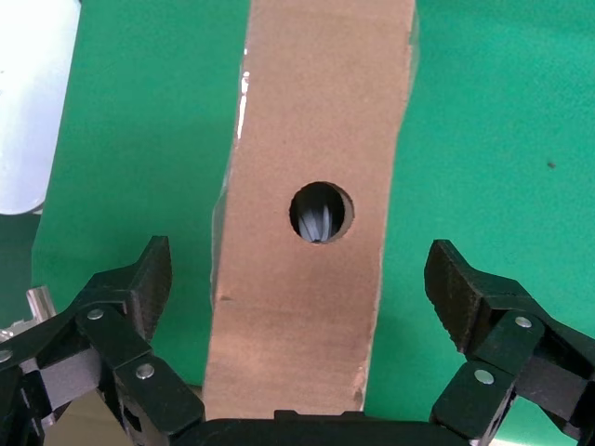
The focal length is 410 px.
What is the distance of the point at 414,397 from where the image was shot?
38.9cm

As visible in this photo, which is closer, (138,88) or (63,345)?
(63,345)

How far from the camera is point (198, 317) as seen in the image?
0.387 m

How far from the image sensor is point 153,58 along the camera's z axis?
387 mm

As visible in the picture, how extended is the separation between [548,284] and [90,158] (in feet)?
1.487

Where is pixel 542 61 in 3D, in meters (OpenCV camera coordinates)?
(0.233, -0.154, 0.398)

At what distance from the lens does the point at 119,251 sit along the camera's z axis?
0.386 metres

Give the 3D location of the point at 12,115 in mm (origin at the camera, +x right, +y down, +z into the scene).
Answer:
(-300, -113, 409)

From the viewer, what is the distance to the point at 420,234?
39.4cm

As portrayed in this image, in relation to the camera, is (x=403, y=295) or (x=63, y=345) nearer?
(x=63, y=345)

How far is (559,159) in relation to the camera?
1.288 feet

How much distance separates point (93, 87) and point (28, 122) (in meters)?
0.090

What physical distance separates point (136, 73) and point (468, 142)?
0.327 meters

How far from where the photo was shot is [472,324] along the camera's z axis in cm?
12.0

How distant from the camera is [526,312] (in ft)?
0.355

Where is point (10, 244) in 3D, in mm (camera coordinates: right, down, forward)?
(-312, 24, 421)

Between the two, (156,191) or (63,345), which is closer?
(63,345)

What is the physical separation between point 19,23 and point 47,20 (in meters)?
0.031

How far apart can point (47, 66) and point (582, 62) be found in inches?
20.90

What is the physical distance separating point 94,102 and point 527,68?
0.420 metres

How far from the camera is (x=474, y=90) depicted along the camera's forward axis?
15.68 inches
